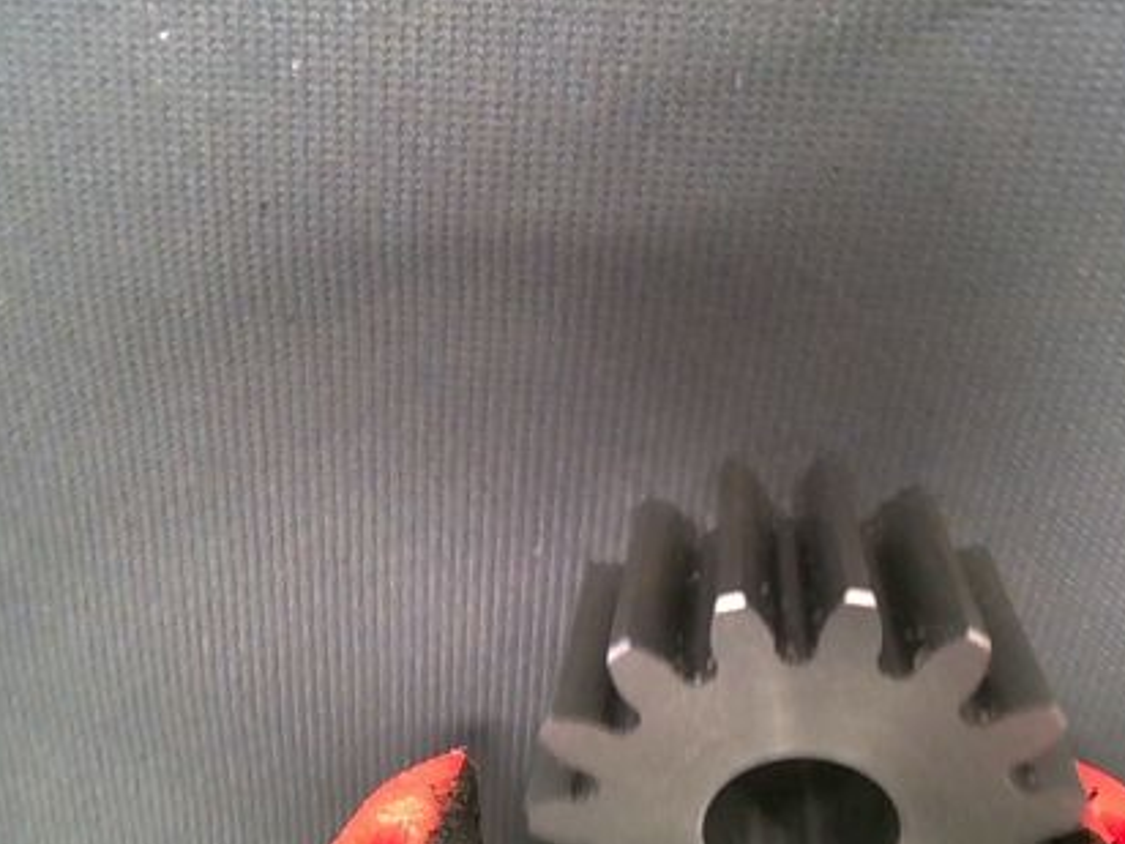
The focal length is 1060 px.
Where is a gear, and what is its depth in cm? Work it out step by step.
Position in the image: (746, 828)
Opposite edges: (557, 692), (1079, 808)
Size in the image = √((1079 − 557)² + (808 − 692)²) = 535 px
Actual size ≈ 4.0 cm
Depth = focal length × actual size / size in the image = 1060 × 4.0 / 535 = 7.9 cm
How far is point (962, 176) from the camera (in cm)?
7.8
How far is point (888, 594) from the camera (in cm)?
8.2
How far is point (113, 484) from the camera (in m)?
0.096
